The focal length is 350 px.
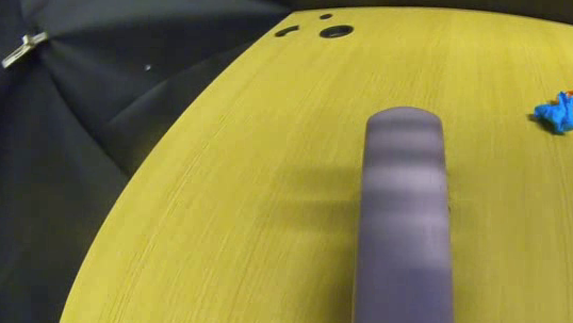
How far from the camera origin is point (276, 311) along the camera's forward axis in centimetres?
20.6

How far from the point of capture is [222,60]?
68.0 centimetres

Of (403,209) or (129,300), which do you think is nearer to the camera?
(403,209)

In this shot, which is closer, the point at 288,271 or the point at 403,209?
the point at 403,209

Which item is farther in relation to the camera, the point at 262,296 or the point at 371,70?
the point at 371,70

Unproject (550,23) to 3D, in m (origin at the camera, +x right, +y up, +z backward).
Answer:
(0.410, 0.300, -0.415)

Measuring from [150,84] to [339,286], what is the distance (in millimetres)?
599

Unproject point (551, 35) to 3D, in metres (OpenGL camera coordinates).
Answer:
(0.380, 0.252, -0.384)

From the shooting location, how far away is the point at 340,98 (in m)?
0.361

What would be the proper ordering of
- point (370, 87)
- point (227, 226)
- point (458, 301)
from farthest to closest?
point (370, 87), point (227, 226), point (458, 301)

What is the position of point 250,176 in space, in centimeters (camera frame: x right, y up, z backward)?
(-3.3, -1.4, -31.0)

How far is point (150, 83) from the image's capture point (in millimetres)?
638

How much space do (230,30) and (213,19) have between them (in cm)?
4.6

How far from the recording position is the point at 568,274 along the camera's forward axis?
0.498 ft

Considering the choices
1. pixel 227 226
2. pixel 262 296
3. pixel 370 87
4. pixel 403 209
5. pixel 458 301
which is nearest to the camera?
pixel 403 209

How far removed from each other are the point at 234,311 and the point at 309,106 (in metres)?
0.243

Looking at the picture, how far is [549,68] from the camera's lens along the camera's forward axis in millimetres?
320

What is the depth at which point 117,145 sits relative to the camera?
629 mm

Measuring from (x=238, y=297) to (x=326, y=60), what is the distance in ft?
1.143

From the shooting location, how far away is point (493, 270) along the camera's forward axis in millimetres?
176

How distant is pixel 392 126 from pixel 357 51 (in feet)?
1.093

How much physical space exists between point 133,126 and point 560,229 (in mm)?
701

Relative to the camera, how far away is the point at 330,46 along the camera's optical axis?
0.473 meters
